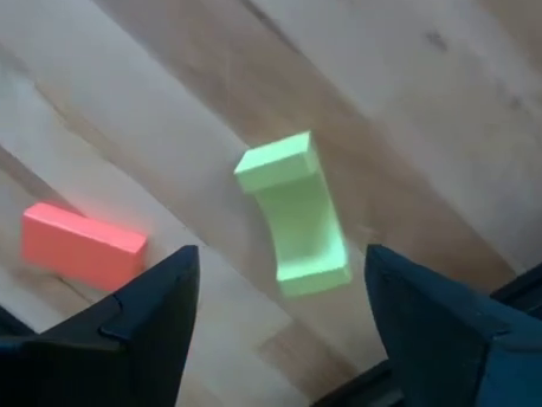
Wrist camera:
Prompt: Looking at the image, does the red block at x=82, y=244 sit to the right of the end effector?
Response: No.

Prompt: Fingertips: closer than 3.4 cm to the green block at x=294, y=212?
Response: No.

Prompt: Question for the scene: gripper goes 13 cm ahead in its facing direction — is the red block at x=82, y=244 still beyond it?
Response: No.

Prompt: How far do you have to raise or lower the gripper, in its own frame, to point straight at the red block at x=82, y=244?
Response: Down by 3.4 cm.

